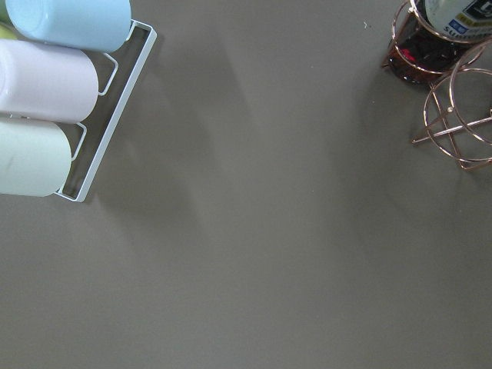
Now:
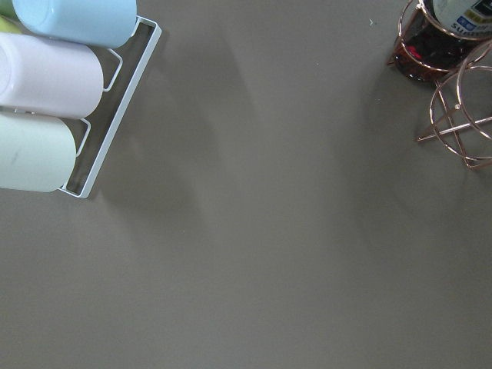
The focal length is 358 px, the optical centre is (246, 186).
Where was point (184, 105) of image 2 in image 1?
[179, 109]
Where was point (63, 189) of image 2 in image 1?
[59, 193]
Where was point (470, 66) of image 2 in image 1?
[464, 68]
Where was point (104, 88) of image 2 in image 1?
[100, 92]
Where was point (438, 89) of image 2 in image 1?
[432, 91]
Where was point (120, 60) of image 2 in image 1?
[115, 64]
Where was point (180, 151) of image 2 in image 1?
[176, 154]
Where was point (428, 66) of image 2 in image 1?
[422, 69]
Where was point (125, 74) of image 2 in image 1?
[120, 79]
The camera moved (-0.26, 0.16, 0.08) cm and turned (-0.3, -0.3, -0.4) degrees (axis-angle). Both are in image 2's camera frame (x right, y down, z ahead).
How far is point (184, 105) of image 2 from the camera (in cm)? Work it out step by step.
Match in image 1: (179, 109)
Lens distortion: small
With the camera's turn undone = (179, 109) rotated by (0.3, 0.3, 0.4) degrees = (181, 107)
Disparity in x = 181 - 184 = -3 px, too small to triangulate
Depth by eye ≈ 42.6 cm
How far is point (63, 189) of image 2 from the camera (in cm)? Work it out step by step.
Match in image 1: (59, 193)
Lens distortion: small
With the camera's turn undone = (59, 193) rotated by (0.3, 0.3, 0.4) degrees = (61, 190)
Disparity in x = 61 - 63 = -2 px, too small to triangulate
Depth by eye ≈ 42.9 cm
